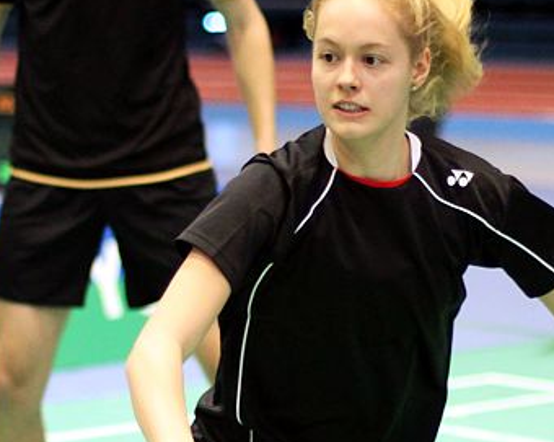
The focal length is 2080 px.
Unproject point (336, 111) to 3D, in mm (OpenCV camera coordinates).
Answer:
(84, -154, 2950)

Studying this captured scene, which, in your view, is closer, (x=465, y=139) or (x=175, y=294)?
(x=175, y=294)

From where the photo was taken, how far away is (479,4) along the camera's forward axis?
917 inches

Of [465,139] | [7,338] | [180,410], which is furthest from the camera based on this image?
[465,139]

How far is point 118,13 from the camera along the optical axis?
4.53 meters

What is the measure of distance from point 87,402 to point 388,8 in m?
4.37

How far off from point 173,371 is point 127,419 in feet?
14.0

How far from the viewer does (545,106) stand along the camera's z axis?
17.7m

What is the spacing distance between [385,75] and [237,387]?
505 mm

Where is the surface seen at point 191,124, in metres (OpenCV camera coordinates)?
(-0.19, -0.22, 4.65)

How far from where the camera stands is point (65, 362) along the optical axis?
7749 millimetres

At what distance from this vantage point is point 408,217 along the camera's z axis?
308 cm

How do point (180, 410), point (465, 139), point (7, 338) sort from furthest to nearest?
point (465, 139), point (7, 338), point (180, 410)

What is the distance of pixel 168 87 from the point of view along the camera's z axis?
461 cm

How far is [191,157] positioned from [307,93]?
1453cm

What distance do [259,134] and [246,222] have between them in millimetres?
1761

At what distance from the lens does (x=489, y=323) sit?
8.67 m

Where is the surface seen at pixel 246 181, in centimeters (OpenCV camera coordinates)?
(-4, -6, 297)

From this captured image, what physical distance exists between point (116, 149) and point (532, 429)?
8.68ft

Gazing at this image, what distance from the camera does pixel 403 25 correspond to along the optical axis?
2.99 metres

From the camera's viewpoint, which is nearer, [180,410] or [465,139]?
[180,410]

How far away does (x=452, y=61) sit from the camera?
3147mm
